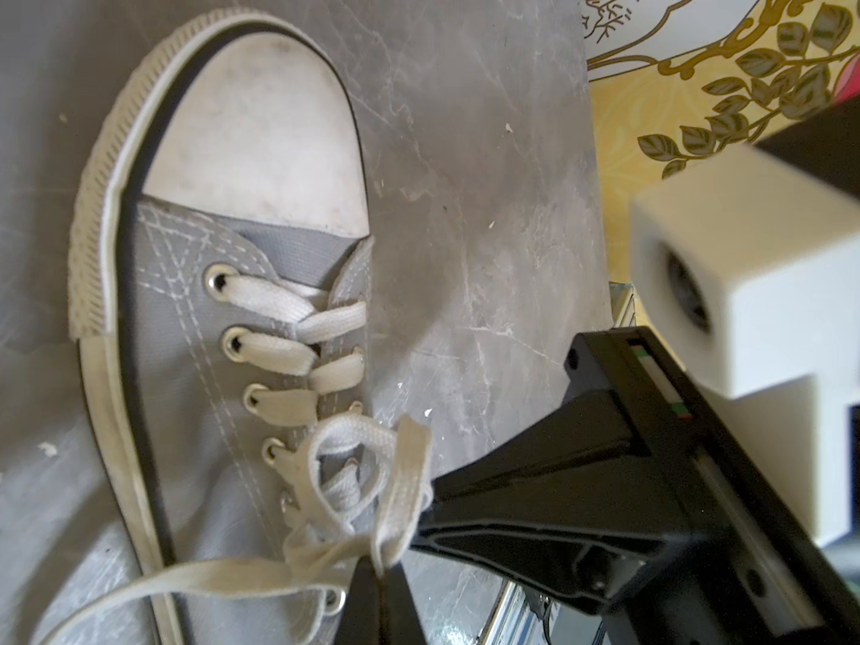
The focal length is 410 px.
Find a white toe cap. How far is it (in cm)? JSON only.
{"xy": [256, 137], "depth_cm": 10.2}
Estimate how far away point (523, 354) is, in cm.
32.6
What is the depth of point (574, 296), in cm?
40.3
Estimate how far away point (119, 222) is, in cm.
9.4
